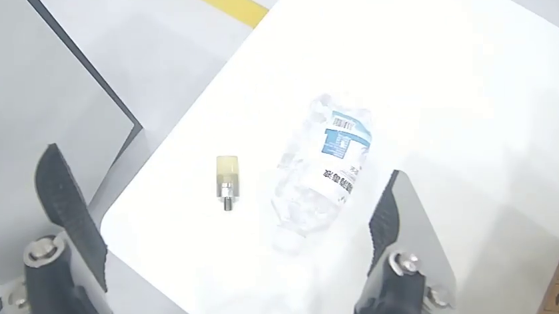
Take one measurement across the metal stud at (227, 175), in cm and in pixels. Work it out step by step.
True span ~ 6.1 cm
Edges: (227, 156), (227, 211)
Span in pixels = 211 - 156 = 55 px
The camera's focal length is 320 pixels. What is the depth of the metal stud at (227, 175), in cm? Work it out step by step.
Depth = focal length * true span / span in pixels = 320 * 6.1 / 55 = 35.5 cm
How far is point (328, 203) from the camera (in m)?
0.309
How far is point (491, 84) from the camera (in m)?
0.402
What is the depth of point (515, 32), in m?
0.426
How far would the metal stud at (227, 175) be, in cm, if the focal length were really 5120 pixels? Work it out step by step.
Depth = focal length * true span / span in pixels = 5120 * 6.1 / 55 = 567.9 cm
